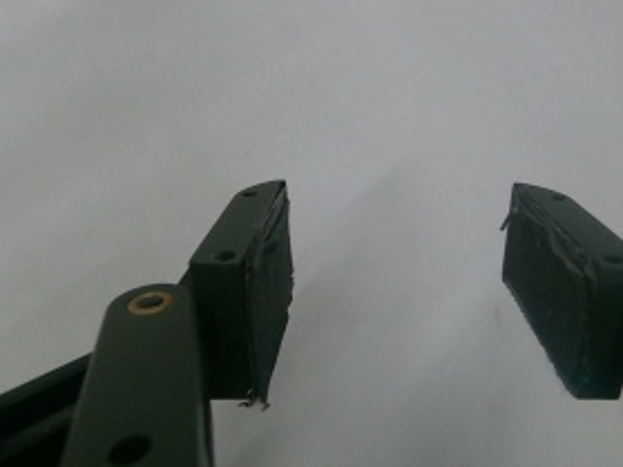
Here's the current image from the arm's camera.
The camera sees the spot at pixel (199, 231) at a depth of 6 in.
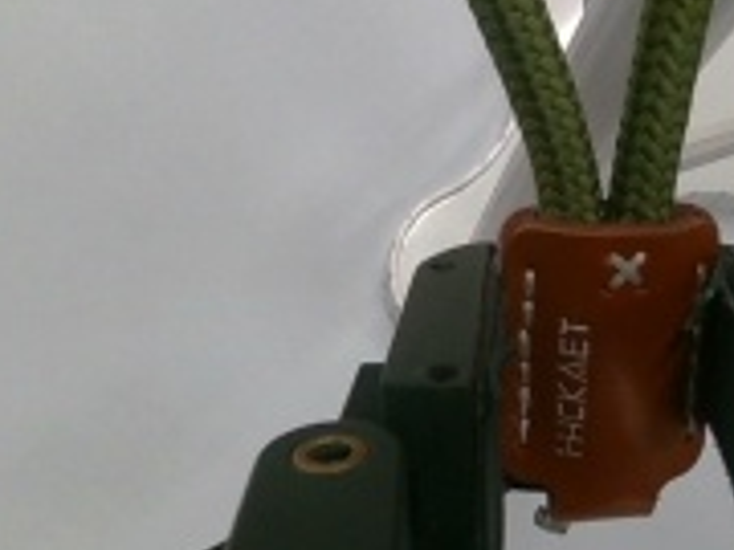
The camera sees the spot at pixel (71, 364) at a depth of 10 in.
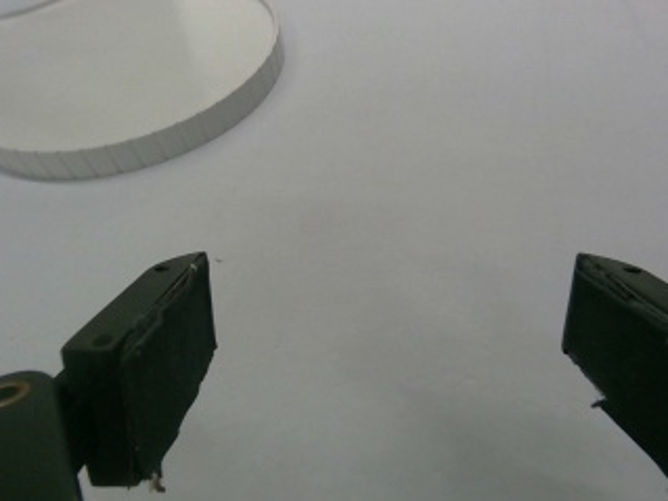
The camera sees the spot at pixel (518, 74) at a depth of 9 in.
